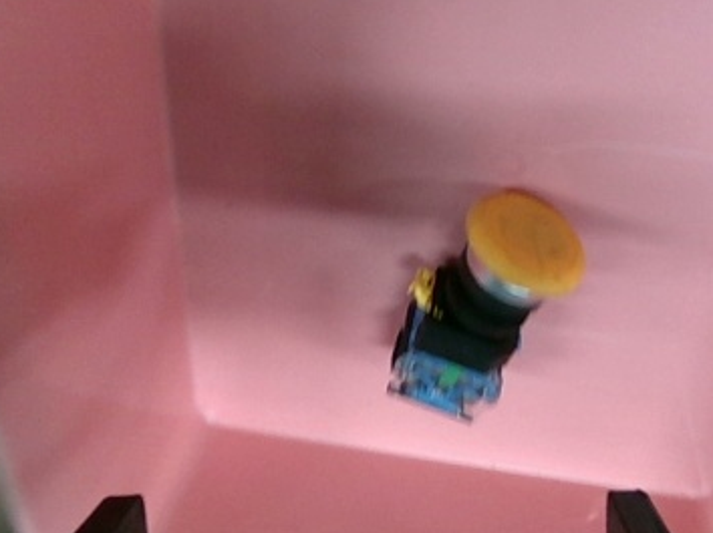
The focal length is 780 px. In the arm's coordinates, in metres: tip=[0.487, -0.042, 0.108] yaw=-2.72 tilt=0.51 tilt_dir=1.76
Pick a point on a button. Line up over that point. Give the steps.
Button: at (484, 306)
Where the gripper would land: (435, 212)
Offset right in the image ≈ 0.018 m
Offset up in the image ≈ -0.014 m
Image right, in the arm's axes = (cos(yaw), sin(yaw)) = (cos(-2.72), sin(-2.72)) = (-0.912, -0.409)
Image up, in the arm's axes = (-sin(yaw), cos(yaw)) = (0.409, -0.912)
Move = offset right * image right + offset up * image up = 0.018 * (-0.912, -0.409) + (-0.014) * (0.409, -0.912) = (-0.022, 0.005) m
New position = tip + move = (0.487, -0.042) + (-0.022, 0.005) = (0.465, -0.037) m
Distance to move = sqrt((-0.022)^2 + 0.005^2) = 0.023 m
Lined up before moving (within 0.02 m)? 0.023 >= 0.02, so no
